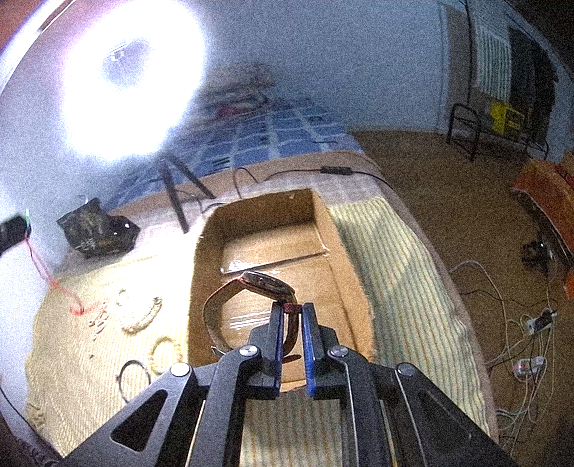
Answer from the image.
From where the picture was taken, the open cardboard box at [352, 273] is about 22.3 cm away.
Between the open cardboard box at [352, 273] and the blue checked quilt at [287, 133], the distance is 70.5 cm.
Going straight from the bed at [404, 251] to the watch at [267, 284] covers 24.8 cm.
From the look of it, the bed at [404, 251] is 29.0 cm from the camera.
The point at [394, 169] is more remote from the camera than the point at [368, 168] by 60.7 cm.
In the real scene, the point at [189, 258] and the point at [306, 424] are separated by 30.8 cm, point to point.
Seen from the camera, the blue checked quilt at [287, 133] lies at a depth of 74.9 cm.
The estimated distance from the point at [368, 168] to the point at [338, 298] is 36.1 cm.
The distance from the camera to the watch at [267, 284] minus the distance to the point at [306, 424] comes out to -5.2 cm.
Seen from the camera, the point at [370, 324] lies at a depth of 17.7 cm.
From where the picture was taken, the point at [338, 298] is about 26.3 cm away.
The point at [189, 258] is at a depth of 35.3 cm.
